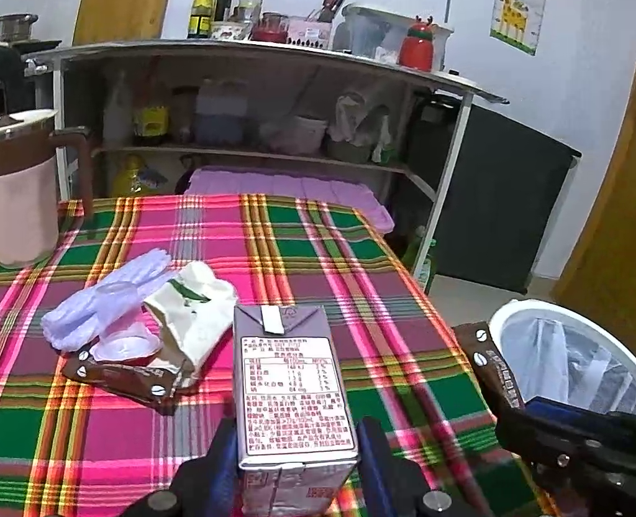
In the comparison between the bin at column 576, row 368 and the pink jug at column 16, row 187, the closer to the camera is the pink jug.
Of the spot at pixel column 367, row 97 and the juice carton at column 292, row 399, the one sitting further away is the spot at pixel column 367, row 97.
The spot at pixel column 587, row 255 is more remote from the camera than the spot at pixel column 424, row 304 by 102.6 cm.
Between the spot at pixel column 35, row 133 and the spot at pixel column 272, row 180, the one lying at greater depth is the spot at pixel column 272, row 180.
